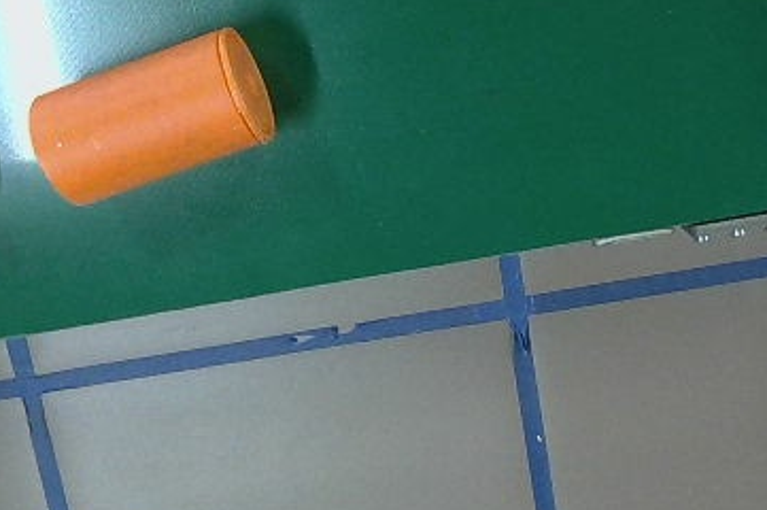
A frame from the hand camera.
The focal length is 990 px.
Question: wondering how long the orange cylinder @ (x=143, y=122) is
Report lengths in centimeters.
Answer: about 8.8 centimeters

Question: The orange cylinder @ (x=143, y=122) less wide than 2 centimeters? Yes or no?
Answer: no

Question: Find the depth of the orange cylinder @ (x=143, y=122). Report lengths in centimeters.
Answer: about 36.7 centimeters

